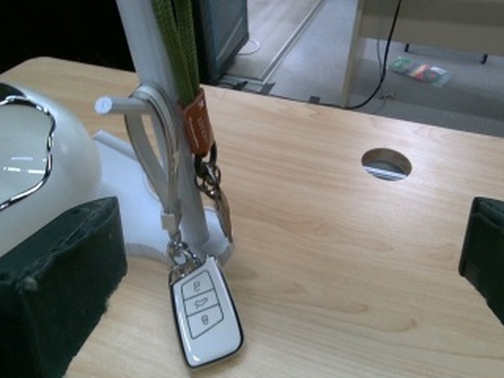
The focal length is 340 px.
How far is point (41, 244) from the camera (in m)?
0.065
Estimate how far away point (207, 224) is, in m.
0.261
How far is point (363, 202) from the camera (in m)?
0.307
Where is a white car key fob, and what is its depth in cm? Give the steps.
Position in the image: (205, 312)
Opposite edges: (190, 273), (218, 358)
Size in pixels = sqrt((218 - 190)^2 + (358 - 273)^2) = 89 px
Actual size ≈ 5.5 cm
Depth = focal length * actual size / size in pixels = 340 * 5.5 / 89 = 21.0 cm
